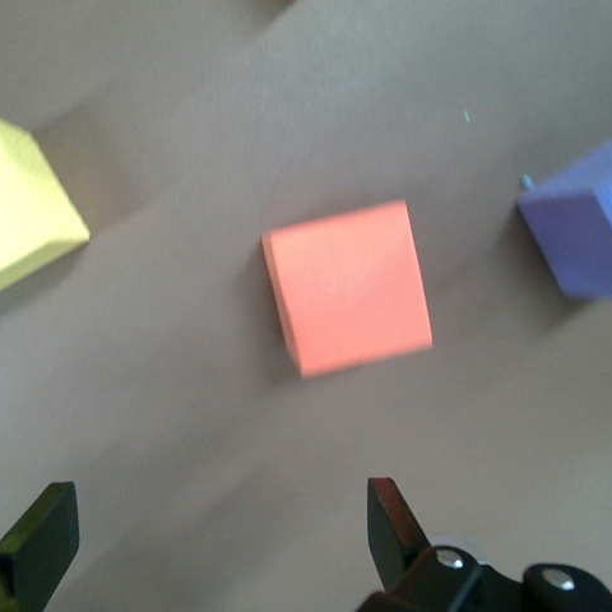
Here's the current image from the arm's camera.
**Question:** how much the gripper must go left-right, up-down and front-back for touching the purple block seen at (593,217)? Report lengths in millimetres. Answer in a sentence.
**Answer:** That's 162 millimetres right, 93 millimetres up and 64 millimetres forward.

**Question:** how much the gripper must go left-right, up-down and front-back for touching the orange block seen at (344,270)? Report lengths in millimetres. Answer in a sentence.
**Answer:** That's 48 millimetres right, 70 millimetres up and 49 millimetres forward.

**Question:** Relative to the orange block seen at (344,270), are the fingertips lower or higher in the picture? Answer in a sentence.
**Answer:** In the picture, the fingertips appear lower than the orange block seen at (344,270).

